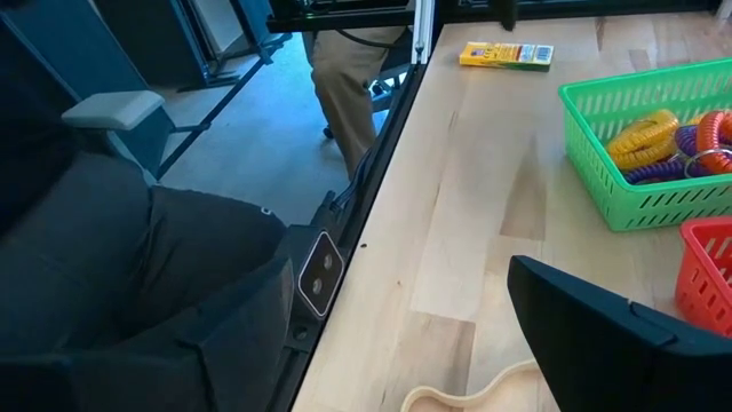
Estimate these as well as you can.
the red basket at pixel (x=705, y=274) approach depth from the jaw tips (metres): 0.055
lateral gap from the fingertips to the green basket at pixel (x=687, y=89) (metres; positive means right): +0.225
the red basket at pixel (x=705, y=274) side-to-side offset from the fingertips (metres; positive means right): +0.145
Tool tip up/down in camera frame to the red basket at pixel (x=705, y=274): down
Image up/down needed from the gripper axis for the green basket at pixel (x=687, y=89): up
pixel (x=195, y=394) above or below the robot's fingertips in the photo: below
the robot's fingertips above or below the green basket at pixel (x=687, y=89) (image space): below
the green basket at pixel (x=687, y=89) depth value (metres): 0.275
